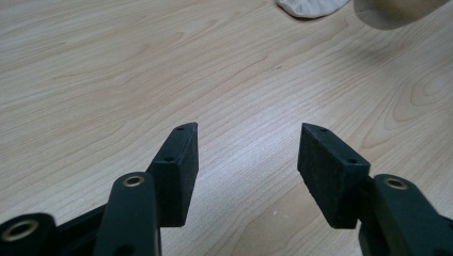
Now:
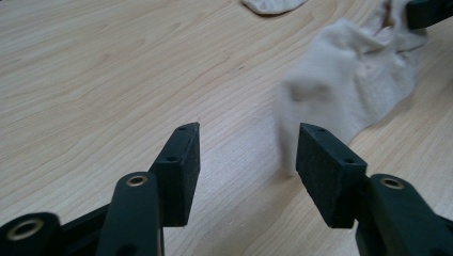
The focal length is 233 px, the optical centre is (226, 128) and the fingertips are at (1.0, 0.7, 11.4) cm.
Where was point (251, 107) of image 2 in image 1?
[291, 105]
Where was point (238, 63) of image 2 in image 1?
[276, 62]
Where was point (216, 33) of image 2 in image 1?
[253, 32]
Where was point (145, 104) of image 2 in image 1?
[187, 94]
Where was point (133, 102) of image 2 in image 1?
[175, 92]
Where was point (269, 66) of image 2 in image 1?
[307, 68]
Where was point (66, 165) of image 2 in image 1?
[114, 147]
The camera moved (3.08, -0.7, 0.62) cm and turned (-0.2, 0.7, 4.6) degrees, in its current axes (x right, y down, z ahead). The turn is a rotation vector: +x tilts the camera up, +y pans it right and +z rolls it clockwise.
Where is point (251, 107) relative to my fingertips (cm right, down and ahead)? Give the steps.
In image 1: (291, 105)
Lens distortion: small
With the camera's turn undone = (291, 105) rotated by (0.2, -0.7, -4.6) degrees = (286, 99)
Disparity in x = 286 − 251 = 35 px
Pixels from centre = 286 − 226 = 60 px
Depth = (focal length × move right − pixels from centre × move ahead) / disparity = (233 × 3.08 − 60 × 0.62) / 35 = (717.64 − 37.2) / 35 = 680.44 / 35 = 19.4 cm
Right of the camera = (x − centre x) × depth / focal length = (251 − 226) × 19.4 / 233 = 2.1 cm
Down from the camera = (y − centre y) × depth / focal length = (107 − 128) × 19.4 / 233 = -1.7 cm
From the fingertips = (right, down, depth) − fingertips = (2.1, -1.7, 19.4) − (1.0, 0.7, 11.4) = (1.1, -2.4, 8.0) cm
Would the fingertips close on that exact spot? no
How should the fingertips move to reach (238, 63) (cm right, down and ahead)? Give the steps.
In image 1: (276, 62)
Lens distortion: small
With the camera's turn undone = (276, 62) rotated by (0.2, -0.7, -4.6) degrees = (268, 58)
Disparity in x = 268 − 238 = 30 px
Pixels from centre = 268 − 226 = 42 px
Depth = (focal length × move right − pixels from centre × move ahead) / disparity = (233 × 3.08 − 42 × 0.62) / 30 = (717.64 − 26.04) / 30 = 691.6 / 30 = 23.1 cm
Right of the camera = (x − centre x) × depth / focal length = (238 − 226) × 23.1 / 233 = 1.2 cm
Down from the camera = (y − centre y) × depth / focal length = (63 − 128) × 23.1 / 233 = -6.4 cm
From the fingertips = (right, down, depth) − fingertips = (1.2, -6.4, 23.1) − (1.0, 0.7, 11.4) = (0.2, -7.1, 11.7) cm
Would the fingertips close on that exact spot? no
